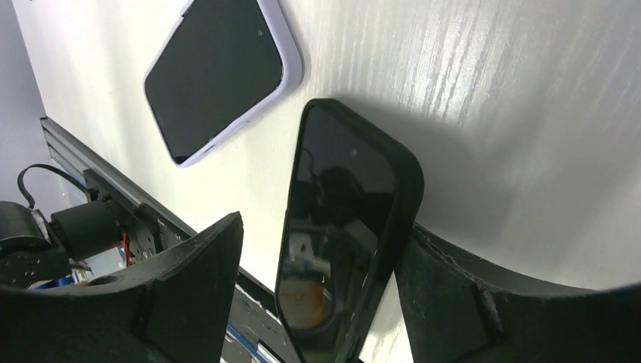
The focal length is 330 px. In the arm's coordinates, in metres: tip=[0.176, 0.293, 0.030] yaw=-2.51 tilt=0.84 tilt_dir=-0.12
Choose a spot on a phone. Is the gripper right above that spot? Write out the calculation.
Phone: pixel (225, 68)
Going straight down, the gripper lands at: (319, 217)
Error right in the picture ≈ -0.076 m
Error up in the picture ≈ 0.064 m
Picture right, in the arm's axes = (cos(yaw), sin(yaw)) = (cos(-2.51), sin(-2.51)) = (-0.807, -0.590)
Picture up, in the arm's axes = (-sin(yaw), cos(yaw)) = (0.590, -0.807)
Move = error right * picture right + error up * picture up = -0.076 * (-0.807, -0.590) + 0.064 * (0.590, -0.807) = (0.099, -0.007) m
Goal = tip + move = (0.176, 0.293) + (0.099, -0.007) = (0.275, 0.286) m
Length of the move = sqrt(0.099^2 + (-0.007)^2) = 0.099 m
Lined up (within 0.02 m)? 0.099 >= 0.02, so no
